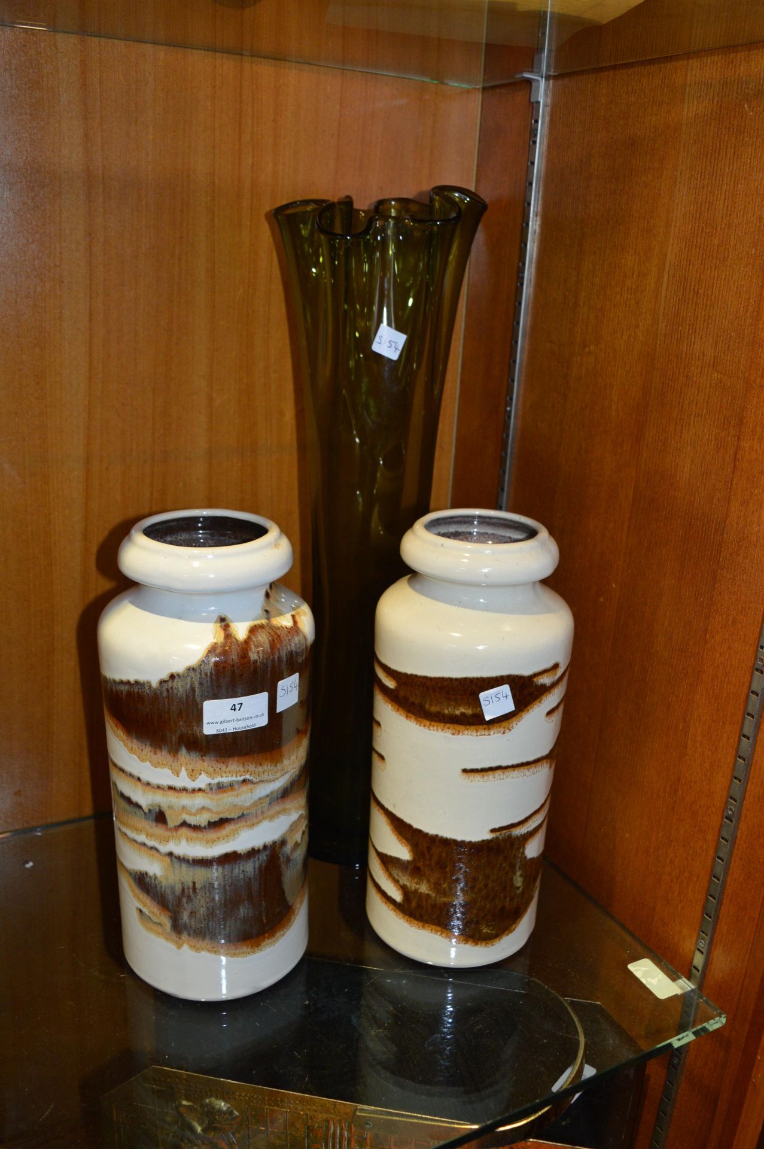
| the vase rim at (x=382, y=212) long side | 5.1 inches |
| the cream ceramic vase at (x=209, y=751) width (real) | 4.3 inches |
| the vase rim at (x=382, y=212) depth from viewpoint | 36.2 inches |
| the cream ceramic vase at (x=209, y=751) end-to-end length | 10.8 inches |
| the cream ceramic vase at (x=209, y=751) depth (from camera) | 32.7 inches |
